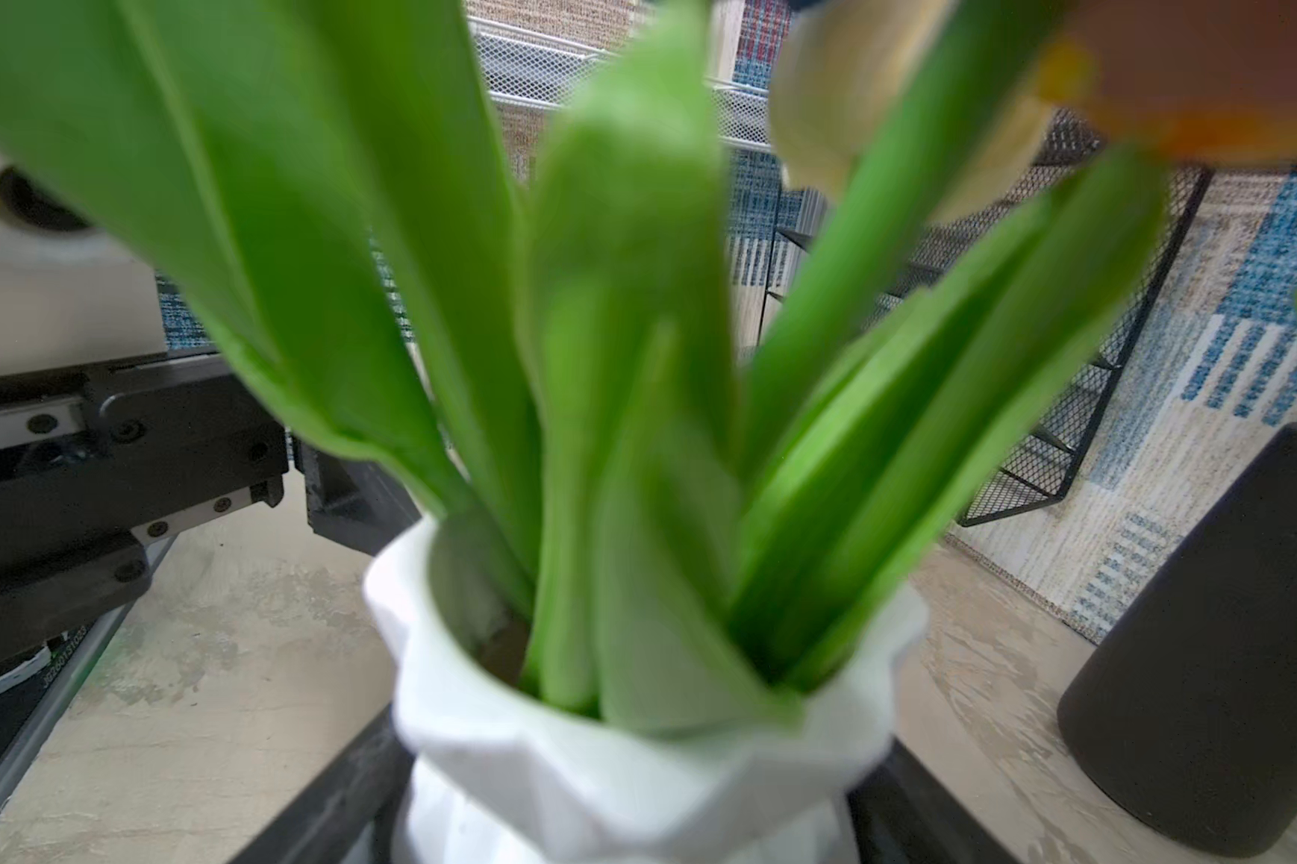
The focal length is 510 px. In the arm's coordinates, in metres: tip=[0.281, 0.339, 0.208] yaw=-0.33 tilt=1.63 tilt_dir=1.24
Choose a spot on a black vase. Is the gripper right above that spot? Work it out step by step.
Black vase: at (1203, 713)
Going straight down, the gripper lands: below the image
Offset right in the image ≈ 0.320 m
Offset up in the image ≈ 0.119 m
Image right, in the arm's axes = (cos(yaw), sin(yaw)) = (cos(-0.33), sin(-0.33)) = (0.946, -0.324)
Image up, in the arm's axes = (-sin(yaw), cos(yaw)) = (0.324, 0.946)
Move = offset right · image right + offset up · image up = 0.320 · (0.946, -0.324) + 0.119 · (0.324, 0.946) = (0.341, 0.009) m
New position = tip + move = (0.281, 0.339) + (0.341, 0.009) = (0.622, 0.348) m
Distance to move = √(0.341² + 0.009²) = 0.341 m
Lined up (within 0.02 m)? 0.341 ≥ 0.02, so no
